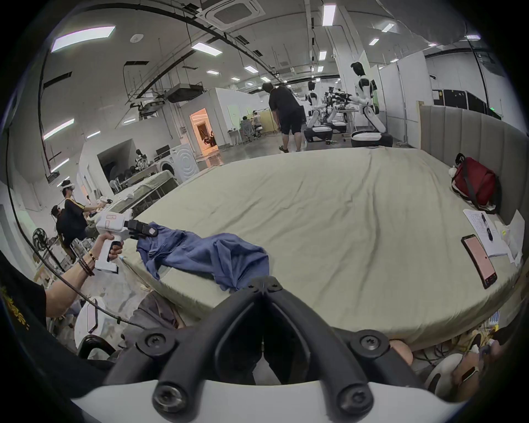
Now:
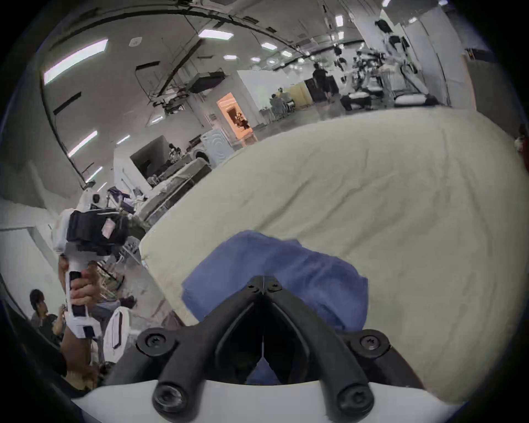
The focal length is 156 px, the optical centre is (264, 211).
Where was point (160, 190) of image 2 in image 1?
[126, 195]
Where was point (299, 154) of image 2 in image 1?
[254, 181]
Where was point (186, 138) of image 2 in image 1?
[154, 147]
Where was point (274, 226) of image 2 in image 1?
[232, 226]
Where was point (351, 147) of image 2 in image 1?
[292, 179]
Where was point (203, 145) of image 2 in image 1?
[171, 158]
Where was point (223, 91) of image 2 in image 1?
[198, 105]
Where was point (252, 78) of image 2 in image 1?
[228, 97]
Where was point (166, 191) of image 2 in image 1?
[133, 197]
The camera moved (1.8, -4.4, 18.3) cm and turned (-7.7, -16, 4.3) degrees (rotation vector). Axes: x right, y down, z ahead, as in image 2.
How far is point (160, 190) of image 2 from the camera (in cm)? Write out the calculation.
Match in image 1: (126, 195)
Lens distortion: too large to triangulate
Depth: about 151.1 cm
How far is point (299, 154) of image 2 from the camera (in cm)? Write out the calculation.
Match in image 1: (254, 181)
Lens distortion: small
Corrected for the turn = (254, 181) rotated by (7.7, 16, -4.3) degrees = (295, 157)
Shift in x = 295 - 299 = -4 px, too small to triangulate
Depth: about 54.8 cm
